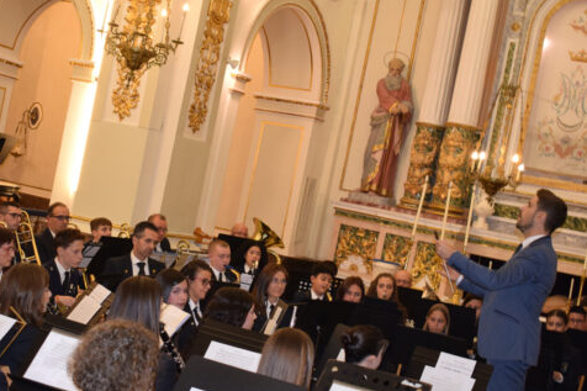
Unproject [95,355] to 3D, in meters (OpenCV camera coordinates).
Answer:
(-0.70, 0.57, 3.45)

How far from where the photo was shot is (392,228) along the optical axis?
13.7 m

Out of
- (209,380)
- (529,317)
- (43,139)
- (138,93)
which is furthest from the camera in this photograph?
(43,139)

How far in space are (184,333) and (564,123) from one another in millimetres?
8573

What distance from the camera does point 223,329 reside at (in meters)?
5.17

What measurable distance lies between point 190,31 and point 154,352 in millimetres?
8087

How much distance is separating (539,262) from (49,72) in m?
13.2

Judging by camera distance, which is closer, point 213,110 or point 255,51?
point 213,110

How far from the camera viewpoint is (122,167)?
1114cm

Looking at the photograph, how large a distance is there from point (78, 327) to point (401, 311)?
4.64 meters

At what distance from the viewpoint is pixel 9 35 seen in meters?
13.2

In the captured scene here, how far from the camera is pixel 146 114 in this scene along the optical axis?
1112cm

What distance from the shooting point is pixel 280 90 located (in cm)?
1456

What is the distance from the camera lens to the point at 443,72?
1386 cm

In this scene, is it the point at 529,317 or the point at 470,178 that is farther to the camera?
the point at 470,178

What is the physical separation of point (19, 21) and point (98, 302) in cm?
844

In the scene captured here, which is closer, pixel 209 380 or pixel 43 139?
pixel 209 380

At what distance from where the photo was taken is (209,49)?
11.6 metres

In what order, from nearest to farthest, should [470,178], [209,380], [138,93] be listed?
1. [209,380]
2. [138,93]
3. [470,178]

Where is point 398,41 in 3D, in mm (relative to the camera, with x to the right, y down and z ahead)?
(1535, -2253, 14556)

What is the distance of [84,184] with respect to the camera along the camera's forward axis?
11302 mm

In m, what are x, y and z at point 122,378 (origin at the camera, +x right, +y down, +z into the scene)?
(-0.60, 0.64, 3.43)

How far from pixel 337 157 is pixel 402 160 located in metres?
1.01
